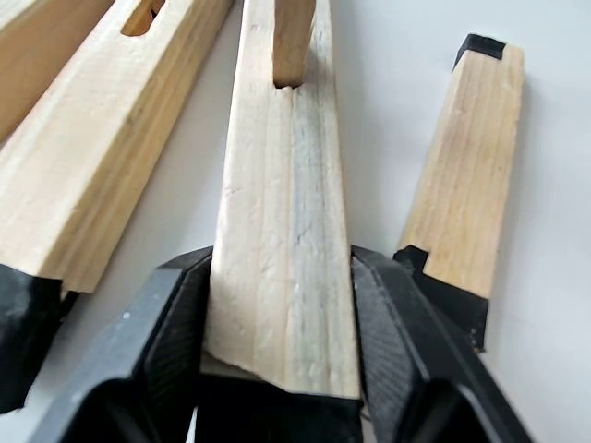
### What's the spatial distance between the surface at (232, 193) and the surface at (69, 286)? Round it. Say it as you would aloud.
Two inches.

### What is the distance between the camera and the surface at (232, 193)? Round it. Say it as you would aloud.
Four inches.

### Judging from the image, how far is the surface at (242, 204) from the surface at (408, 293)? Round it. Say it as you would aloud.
Two inches.

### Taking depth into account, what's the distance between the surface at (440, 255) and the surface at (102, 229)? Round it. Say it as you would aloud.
Five inches.

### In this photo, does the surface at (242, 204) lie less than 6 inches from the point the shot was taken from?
Yes.

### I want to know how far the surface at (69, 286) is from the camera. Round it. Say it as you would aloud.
Three inches.

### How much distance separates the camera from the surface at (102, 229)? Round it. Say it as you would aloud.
Four inches.

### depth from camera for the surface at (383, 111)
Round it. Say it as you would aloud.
Five inches.

